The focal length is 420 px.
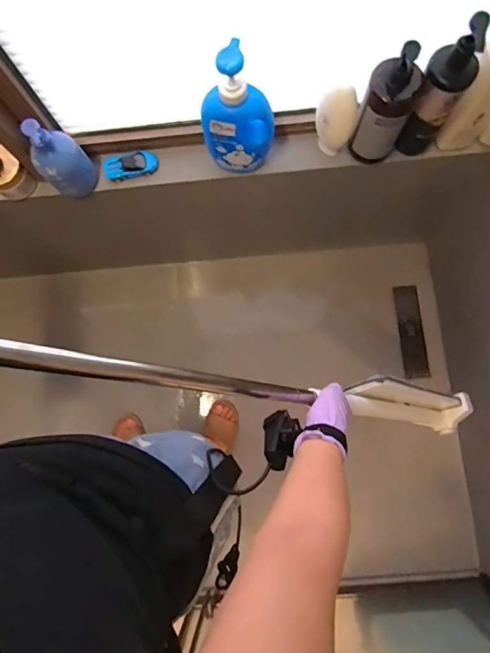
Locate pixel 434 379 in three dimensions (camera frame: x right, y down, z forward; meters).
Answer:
(0.600, 0.167, 1.327)

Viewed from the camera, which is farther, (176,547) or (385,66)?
(385,66)

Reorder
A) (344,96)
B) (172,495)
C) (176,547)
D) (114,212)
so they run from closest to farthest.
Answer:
1. (176,547)
2. (172,495)
3. (344,96)
4. (114,212)

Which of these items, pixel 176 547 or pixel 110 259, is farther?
pixel 110 259

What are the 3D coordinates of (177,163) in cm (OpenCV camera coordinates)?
(-14.4, -35.0, 89.8)

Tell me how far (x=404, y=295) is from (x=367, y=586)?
0.899m

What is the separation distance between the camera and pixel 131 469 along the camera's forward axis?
40.5 centimetres

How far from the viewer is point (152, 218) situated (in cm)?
110.4

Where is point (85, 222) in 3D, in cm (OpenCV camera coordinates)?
(-40.9, -26.5, 107.0)

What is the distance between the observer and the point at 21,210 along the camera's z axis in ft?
3.152

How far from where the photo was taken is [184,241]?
1285 mm

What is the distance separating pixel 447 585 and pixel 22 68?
1591mm

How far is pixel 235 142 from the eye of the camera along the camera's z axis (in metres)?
0.784

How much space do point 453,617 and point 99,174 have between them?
1317mm

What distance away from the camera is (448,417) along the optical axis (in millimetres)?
971

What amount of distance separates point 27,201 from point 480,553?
156.5 cm

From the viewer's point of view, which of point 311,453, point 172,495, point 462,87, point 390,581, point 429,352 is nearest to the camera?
point 172,495

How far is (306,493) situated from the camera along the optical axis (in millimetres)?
412

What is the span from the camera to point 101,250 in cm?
122.0

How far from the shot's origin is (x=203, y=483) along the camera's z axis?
46.5 cm

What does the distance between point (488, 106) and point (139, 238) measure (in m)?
0.874

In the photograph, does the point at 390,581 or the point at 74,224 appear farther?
the point at 390,581

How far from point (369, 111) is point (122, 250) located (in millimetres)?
793
